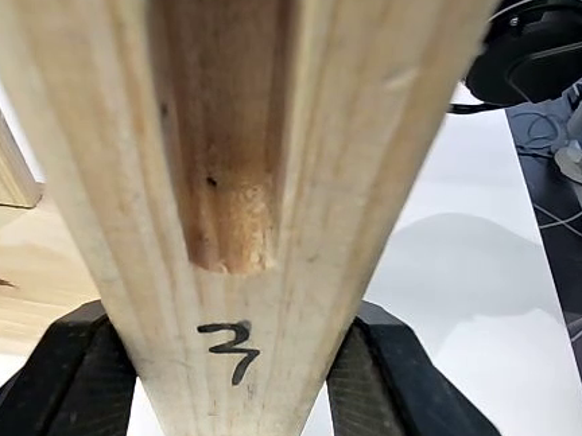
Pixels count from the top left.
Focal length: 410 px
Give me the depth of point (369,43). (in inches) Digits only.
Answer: 1.8
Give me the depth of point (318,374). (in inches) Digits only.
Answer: 3.2
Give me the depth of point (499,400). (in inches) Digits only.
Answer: 9.9
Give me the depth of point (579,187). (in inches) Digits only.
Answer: 48.8
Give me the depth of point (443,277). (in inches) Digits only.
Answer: 12.3
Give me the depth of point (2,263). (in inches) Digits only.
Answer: 10.3
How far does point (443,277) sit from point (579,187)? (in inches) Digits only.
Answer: 45.3
